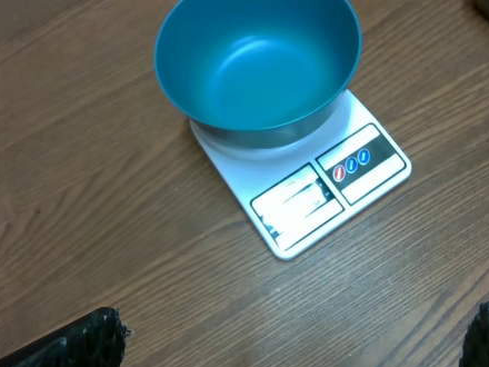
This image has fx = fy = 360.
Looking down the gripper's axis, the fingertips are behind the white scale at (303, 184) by 23 cm.
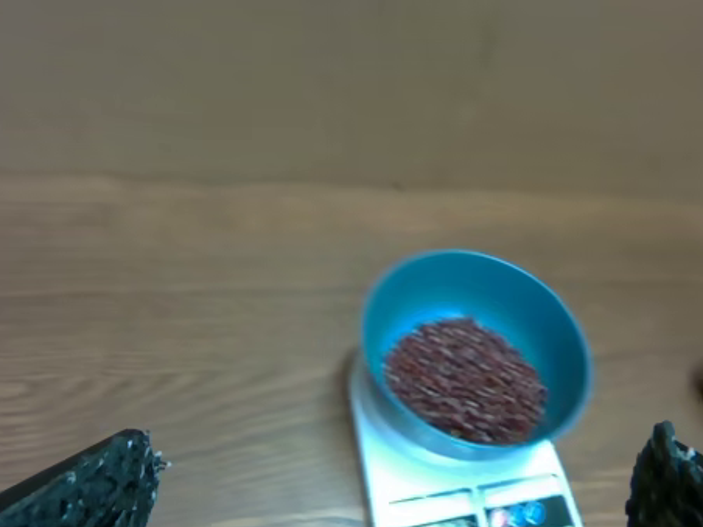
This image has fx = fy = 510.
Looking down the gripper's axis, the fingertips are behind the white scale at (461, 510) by 18 cm.
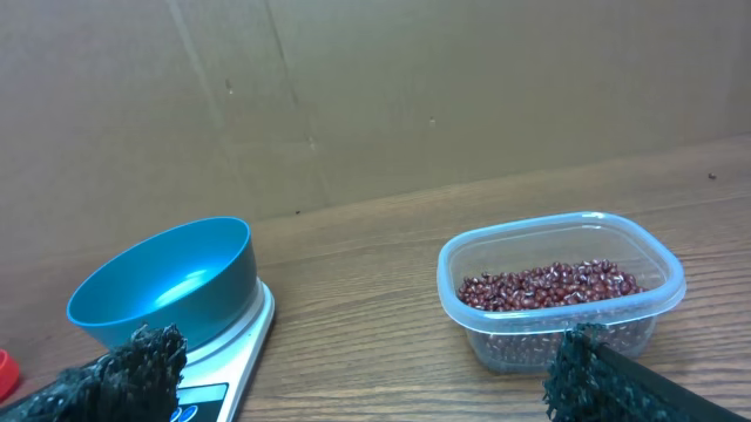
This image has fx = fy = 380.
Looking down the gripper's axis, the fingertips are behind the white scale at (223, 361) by 18 cm.
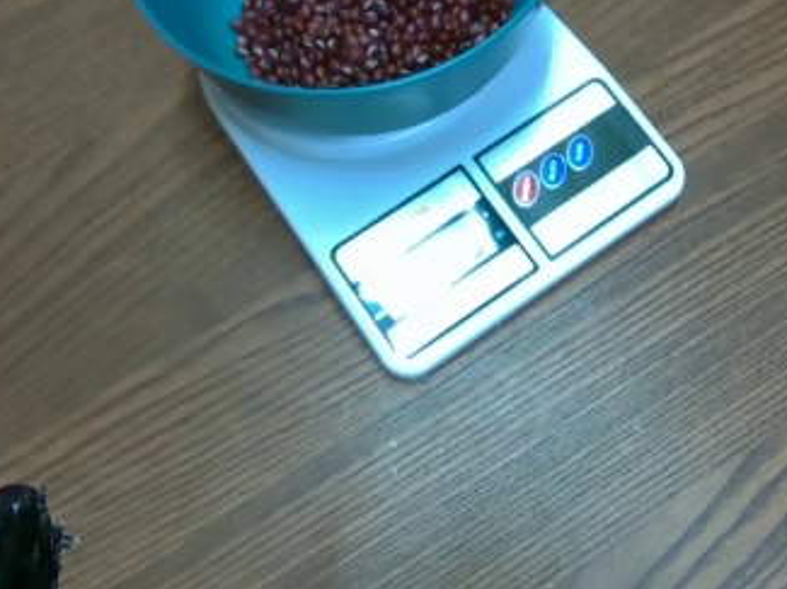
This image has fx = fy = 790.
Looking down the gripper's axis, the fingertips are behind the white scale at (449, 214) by 23 cm.
